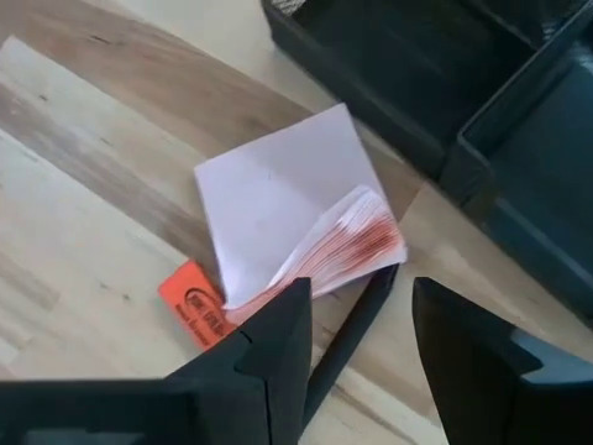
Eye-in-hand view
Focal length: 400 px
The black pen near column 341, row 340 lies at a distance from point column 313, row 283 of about 2.7 centimetres.
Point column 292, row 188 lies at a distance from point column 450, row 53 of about 9.5 centimetres.
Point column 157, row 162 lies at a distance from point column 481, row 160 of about 14.4 centimetres.
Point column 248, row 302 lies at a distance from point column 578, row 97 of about 16.4 centimetres.
